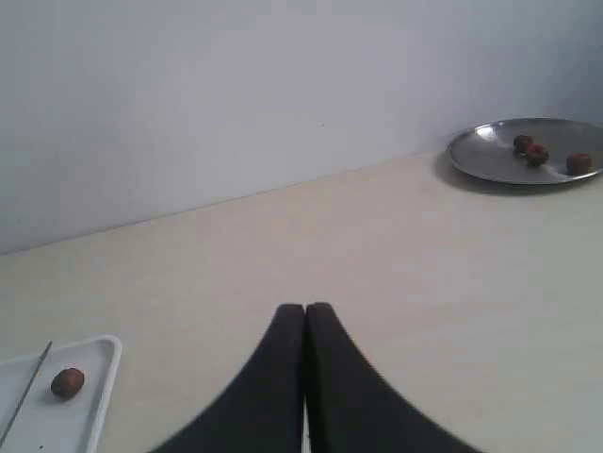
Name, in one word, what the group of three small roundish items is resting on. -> Plate
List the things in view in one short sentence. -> A round plate with three small roundish items and a white tray with another such item and a thin stick are on a table.
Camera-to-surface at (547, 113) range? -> 74.6cm.
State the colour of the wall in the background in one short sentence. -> The wall is white.
